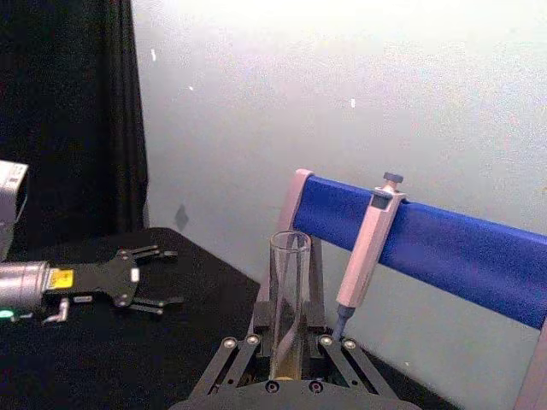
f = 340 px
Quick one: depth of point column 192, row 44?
Roughly 73.8 centimetres
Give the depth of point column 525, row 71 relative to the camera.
Roughly 33.2 centimetres
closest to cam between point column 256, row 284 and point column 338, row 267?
Point column 338, row 267
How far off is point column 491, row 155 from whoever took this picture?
Roughly 36.4 centimetres
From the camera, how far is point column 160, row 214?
Roughly 98.7 centimetres
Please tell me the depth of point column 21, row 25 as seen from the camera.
Roughly 76.2 centimetres
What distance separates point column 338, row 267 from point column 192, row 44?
Roughly 57.0 centimetres
